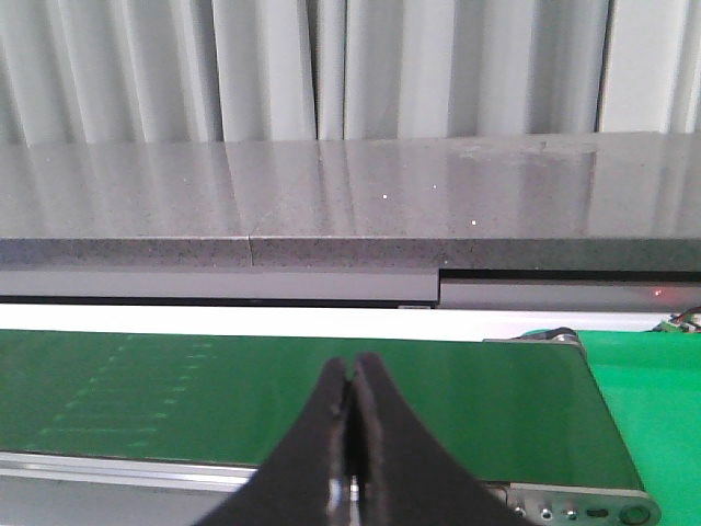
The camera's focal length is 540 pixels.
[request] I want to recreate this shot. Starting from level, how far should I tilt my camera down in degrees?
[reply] 27°
